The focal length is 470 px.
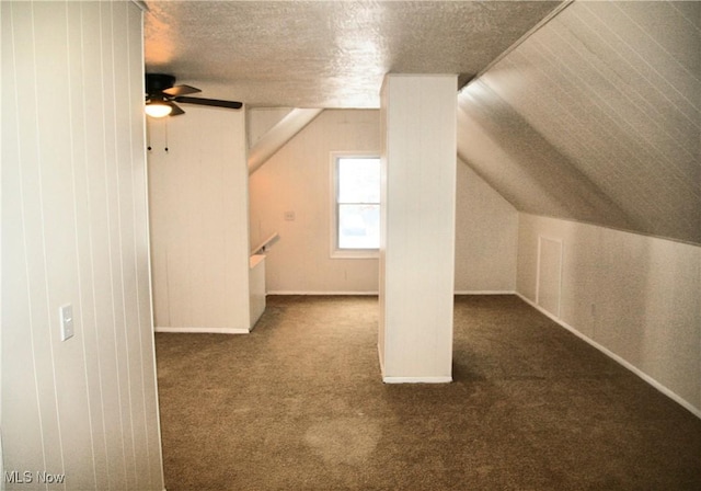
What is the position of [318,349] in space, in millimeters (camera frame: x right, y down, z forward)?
(-310, 993, 4480)

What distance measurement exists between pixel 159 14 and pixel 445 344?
2925 mm

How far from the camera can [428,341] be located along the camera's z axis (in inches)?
146

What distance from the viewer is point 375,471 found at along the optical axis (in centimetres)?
250

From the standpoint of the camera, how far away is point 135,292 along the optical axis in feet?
6.71

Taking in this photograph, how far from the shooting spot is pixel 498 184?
6.19 meters

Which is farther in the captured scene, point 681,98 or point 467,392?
point 467,392

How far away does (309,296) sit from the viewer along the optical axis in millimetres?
6742

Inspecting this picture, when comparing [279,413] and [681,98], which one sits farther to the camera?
[279,413]

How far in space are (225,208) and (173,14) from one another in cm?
272

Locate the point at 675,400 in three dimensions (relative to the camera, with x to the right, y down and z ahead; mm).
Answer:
(2268, 1082, 3260)

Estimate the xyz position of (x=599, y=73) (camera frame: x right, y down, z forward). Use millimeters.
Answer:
(1257, -865, 2355)

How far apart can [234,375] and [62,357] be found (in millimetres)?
2437

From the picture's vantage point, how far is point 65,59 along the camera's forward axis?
1504mm

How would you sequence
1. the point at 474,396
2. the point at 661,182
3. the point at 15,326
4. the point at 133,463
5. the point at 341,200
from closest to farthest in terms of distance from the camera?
the point at 15,326, the point at 133,463, the point at 661,182, the point at 474,396, the point at 341,200

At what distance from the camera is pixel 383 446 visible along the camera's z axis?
9.02 feet

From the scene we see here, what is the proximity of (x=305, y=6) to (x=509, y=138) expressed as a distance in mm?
2650

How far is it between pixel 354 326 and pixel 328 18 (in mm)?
3560

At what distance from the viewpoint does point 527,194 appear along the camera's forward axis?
18.1ft

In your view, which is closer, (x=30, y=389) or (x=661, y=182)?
(x=30, y=389)

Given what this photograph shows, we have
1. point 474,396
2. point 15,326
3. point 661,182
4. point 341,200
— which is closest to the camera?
point 15,326

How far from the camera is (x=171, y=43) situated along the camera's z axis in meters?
2.77

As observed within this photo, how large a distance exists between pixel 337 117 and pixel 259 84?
2.74 m
